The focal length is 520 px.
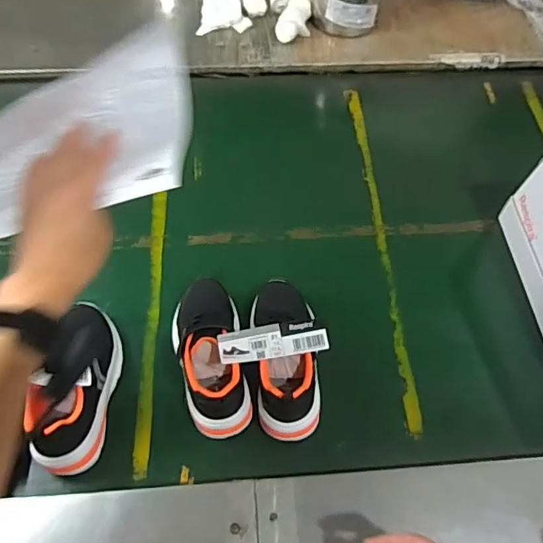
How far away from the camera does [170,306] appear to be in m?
0.742

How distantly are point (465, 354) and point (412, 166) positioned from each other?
479 mm

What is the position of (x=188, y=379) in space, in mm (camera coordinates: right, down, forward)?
(-96, 131, 600)

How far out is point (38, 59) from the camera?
3.405 ft

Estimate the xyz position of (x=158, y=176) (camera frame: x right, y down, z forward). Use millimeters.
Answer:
(-93, -76, 448)

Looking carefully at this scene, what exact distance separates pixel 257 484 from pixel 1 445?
11.54 inches

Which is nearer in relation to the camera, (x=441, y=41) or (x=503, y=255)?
(x=503, y=255)

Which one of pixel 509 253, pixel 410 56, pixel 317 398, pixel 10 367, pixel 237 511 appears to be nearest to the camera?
pixel 10 367

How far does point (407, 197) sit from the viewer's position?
1099 mm

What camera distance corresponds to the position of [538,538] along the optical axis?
53.7 centimetres

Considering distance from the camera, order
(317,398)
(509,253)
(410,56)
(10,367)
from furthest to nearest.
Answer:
(410,56) → (509,253) → (317,398) → (10,367)

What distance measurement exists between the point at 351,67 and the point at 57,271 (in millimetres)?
782

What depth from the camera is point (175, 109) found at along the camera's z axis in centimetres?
50.1

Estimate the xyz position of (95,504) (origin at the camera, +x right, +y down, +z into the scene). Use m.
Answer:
(-0.195, 0.262, 0.552)

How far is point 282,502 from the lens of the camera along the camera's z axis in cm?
55.8

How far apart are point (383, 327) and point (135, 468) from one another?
37.8 centimetres

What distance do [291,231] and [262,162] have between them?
0.148 metres

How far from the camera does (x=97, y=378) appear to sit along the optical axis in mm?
619

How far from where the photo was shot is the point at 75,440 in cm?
58.2

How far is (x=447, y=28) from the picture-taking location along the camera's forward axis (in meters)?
1.080

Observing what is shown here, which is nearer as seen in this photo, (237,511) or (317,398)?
(237,511)

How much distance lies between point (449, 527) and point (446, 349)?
0.285 metres

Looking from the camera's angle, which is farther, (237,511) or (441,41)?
(441,41)
